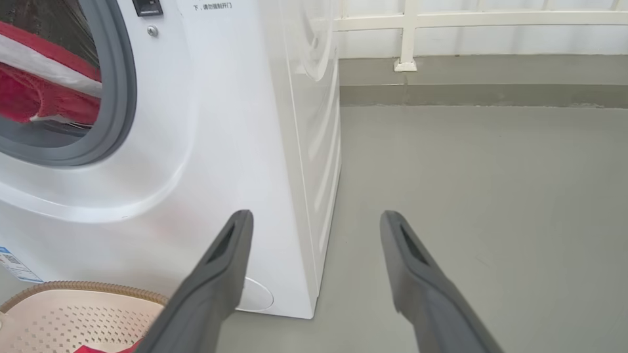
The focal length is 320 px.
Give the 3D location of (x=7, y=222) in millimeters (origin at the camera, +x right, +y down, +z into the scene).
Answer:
(-477, 71, 466)

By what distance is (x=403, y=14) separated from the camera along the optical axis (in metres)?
1.106

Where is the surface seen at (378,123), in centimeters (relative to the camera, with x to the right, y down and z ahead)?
(20.6, -16.9, 105.3)

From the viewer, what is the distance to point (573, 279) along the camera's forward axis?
0.558 m

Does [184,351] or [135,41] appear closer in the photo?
[184,351]

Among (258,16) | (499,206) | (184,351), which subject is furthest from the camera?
(499,206)

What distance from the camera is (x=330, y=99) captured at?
614 millimetres

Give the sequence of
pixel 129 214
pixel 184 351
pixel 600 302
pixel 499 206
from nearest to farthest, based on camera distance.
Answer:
pixel 184 351 < pixel 129 214 < pixel 600 302 < pixel 499 206

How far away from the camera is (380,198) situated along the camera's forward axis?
767 millimetres

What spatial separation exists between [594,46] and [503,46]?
0.311 meters

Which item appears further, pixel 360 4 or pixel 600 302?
pixel 360 4

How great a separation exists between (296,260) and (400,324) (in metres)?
0.239

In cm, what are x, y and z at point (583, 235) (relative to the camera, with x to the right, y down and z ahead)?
(53.7, 11.8, 63.3)

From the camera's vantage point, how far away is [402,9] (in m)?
1.123

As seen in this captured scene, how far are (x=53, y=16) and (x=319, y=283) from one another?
76.1cm

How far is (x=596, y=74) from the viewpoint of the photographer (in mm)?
1034

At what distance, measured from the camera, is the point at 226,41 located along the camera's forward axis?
24.9 centimetres

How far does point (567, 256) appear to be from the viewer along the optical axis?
1.958 ft

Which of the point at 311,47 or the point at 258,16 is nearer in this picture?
the point at 258,16

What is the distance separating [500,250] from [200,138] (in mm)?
595

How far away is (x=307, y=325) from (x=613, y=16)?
4.179ft

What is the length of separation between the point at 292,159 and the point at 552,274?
1.796ft

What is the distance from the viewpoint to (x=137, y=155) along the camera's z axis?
36.6 centimetres
